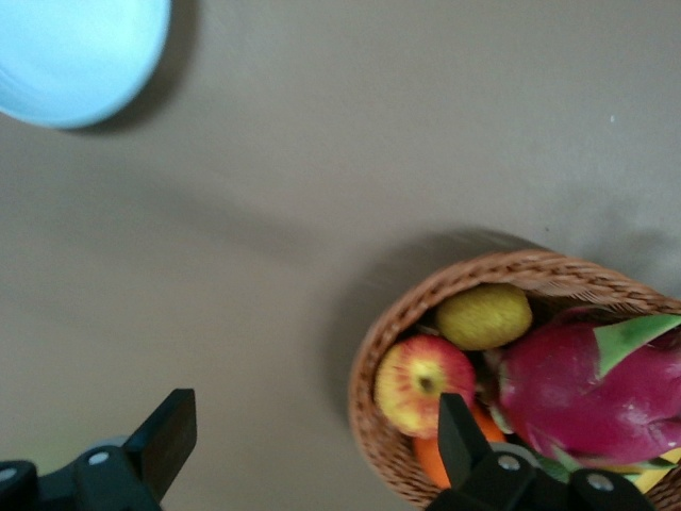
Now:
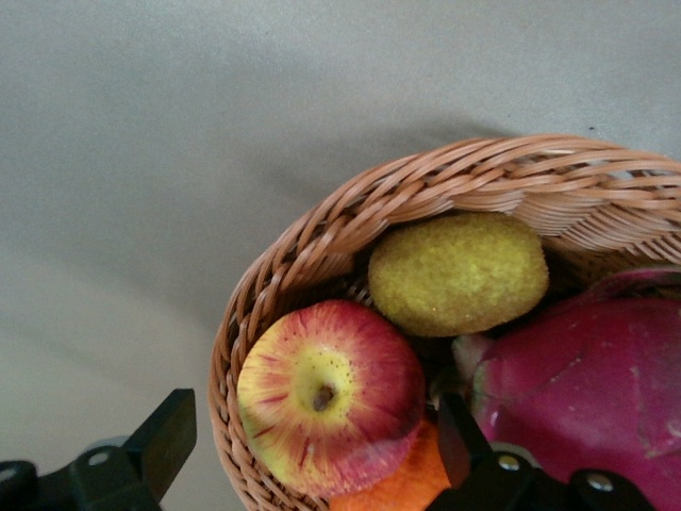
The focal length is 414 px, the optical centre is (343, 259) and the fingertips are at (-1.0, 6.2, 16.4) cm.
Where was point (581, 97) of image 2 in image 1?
[540, 213]
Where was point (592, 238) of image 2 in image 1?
[552, 291]
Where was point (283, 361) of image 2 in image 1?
[405, 368]
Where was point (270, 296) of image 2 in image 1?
[393, 337]
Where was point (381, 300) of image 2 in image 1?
[448, 333]
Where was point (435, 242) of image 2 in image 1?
[476, 302]
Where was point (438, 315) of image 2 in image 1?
[480, 339]
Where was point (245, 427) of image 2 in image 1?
[385, 405]
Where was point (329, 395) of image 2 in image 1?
[429, 384]
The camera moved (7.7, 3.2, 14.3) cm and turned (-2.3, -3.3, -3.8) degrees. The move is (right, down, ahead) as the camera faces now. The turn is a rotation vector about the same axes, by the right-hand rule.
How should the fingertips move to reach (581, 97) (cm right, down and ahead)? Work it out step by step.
Match in image 1: (540, 213)
Lens distortion: small
With the camera's turn undone = (540, 213) rotated by (2.3, 3.3, 3.8) degrees = (574, 209)
Disparity in y = 209 - 97 = 112 px
Pixels from centre = 209 - 259 = -50 px
Depth = (focal length × move down - pixels from centre × move ahead) / disparity = (414 × 3.2 - (-50) × 14.3) / 112 = (1324.8 - (-715)) / 112 = 2039.8 / 112 = 18.2 cm
Right of the camera ≈ 10.6 cm
Down from the camera ≈ -7.2 cm
From the fingertips = (right, down, depth) - fingertips = (10.6, -7.2, 18.2) - (-1.0, 6.2, 16.4) = (11.6, -13.4, 1.8) cm
Between the fingers? no
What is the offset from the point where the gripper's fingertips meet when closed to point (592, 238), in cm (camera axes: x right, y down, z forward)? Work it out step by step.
Match in image 1: (552, 291)
Lens distortion: small
With the camera's turn undone = (552, 291) rotated by (2.3, 3.3, 3.8) degrees = (580, 290)
Disparity in y = 290 - 238 = 52 px
Pixels from centre = 290 - 259 = 31 px
Depth = (focal length × move down - pixels from centre × move ahead) / disparity = (414 × 3.2 - 31 × 14.3) / 52 = (1324.8 - 443.3) / 52 = 881.5 / 52 = 17.0 cm
Right of the camera = (x - centre x) × depth / focal length = (592 - 343) × 17.0 / 414 = 10.2 cm
Down from the camera = (y - centre y) × depth / focal length = (238 - 259) × 17.0 / 414 = -0.9 cm
From the fingertips = (right, down, depth) - fingertips = (10.2, -0.9, 17.0) - (-1.0, 6.2, 16.4) = (11.2, -7.1, 0.6) cm
Between the fingers? no
